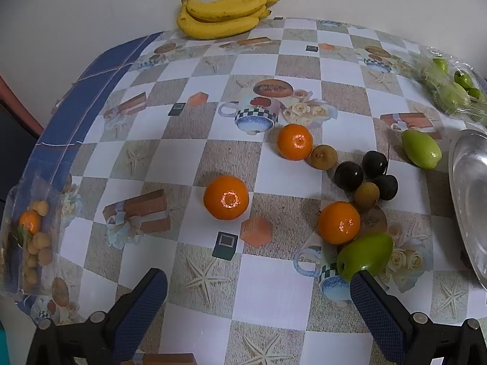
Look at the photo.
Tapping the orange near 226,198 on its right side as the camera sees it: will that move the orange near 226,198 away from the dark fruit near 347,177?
Yes.
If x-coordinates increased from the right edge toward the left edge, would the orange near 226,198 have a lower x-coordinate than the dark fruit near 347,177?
No.
